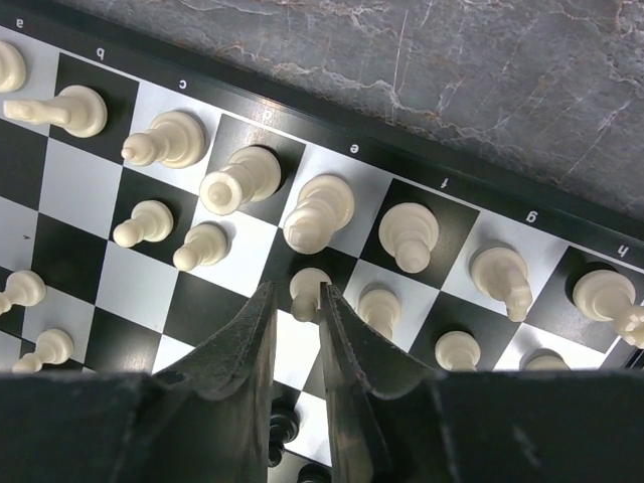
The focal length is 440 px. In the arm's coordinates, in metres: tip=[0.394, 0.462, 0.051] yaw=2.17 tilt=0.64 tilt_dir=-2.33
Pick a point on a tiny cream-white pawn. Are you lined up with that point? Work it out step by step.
Tiny cream-white pawn: pixel (309, 287)
Where the gripper would land, going straight down: (303, 279)
Error right in the image ≈ 0.002 m
Error up in the image ≈ -0.003 m
Image right, in the arm's axes = (cos(yaw), sin(yaw)) = (cos(2.17), sin(2.17)) = (-0.564, 0.826)
Image up, in the arm's axes = (-sin(yaw), cos(yaw)) = (-0.826, -0.564)
Move = error right × image right + error up × image up = 0.002 × (-0.564, 0.826) + (-0.003) × (-0.826, -0.564) = (0.001, 0.003) m
Target = tip + move = (0.394, 0.462) + (0.001, 0.003) = (0.395, 0.465) m
Length of the move = √(0.001² + 0.003²) = 0.003 m
Lined up (within 0.02 m)? 0.003 < 0.02, so yes
